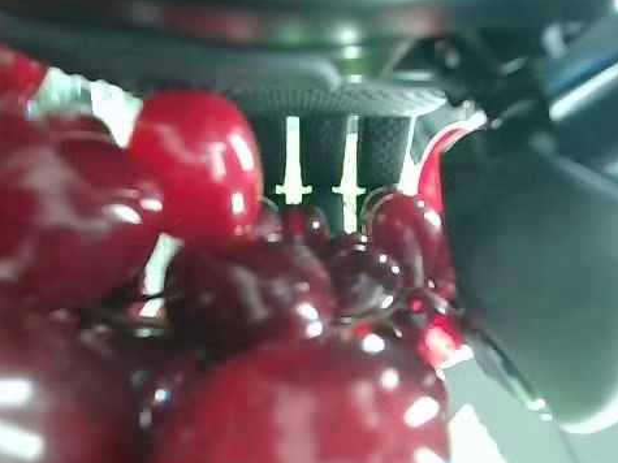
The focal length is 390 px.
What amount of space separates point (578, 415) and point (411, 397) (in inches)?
1.32

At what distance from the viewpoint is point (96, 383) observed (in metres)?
0.060

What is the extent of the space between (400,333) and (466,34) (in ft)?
0.216

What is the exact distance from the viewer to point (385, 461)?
2.50 inches

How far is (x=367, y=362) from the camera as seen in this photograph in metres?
0.071

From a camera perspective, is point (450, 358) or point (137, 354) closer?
point (137, 354)

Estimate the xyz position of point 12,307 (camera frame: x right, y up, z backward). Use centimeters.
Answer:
(-4.7, -1.2, -6.0)

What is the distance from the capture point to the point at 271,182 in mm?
133

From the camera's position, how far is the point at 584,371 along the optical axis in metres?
0.072

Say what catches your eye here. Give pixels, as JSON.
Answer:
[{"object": "grapes", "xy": [243, 407]}]

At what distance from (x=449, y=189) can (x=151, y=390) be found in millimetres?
65

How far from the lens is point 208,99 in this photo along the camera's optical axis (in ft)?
0.256

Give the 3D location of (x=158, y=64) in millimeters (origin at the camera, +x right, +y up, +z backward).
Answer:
(-24, 26, -62)

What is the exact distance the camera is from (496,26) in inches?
2.16

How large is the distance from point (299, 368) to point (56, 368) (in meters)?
0.038

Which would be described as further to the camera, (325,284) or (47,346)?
(325,284)

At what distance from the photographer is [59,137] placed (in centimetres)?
7.3

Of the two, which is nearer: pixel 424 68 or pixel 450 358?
pixel 424 68
